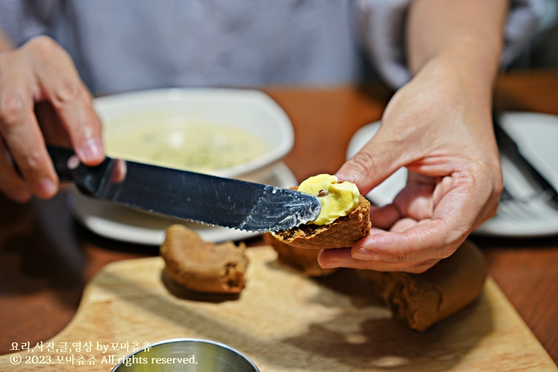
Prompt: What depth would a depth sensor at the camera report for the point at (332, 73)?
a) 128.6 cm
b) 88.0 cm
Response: b

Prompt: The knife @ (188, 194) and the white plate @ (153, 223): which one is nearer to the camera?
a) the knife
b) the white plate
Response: a

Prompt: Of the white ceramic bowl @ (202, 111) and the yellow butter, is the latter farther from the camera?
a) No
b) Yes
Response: a

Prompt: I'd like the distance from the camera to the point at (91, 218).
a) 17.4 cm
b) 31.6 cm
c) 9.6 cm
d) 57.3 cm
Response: d

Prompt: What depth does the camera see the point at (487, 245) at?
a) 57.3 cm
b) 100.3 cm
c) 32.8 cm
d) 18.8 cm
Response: a

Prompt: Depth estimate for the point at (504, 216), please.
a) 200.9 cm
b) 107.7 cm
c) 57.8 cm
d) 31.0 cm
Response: c

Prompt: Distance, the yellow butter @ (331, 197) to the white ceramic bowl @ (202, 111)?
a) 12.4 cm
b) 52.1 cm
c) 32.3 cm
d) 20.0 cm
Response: c

